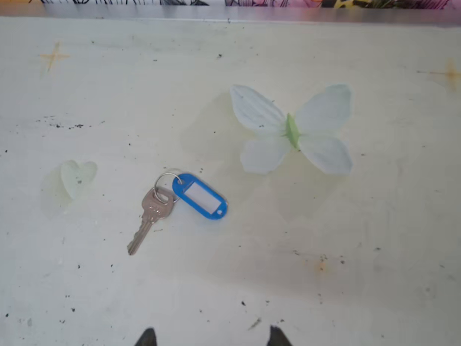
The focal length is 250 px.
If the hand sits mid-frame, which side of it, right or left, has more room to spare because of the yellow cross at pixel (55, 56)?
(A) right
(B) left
A

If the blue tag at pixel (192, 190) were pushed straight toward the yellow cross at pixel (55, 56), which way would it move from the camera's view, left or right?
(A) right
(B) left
B

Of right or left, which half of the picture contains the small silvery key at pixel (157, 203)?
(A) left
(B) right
A

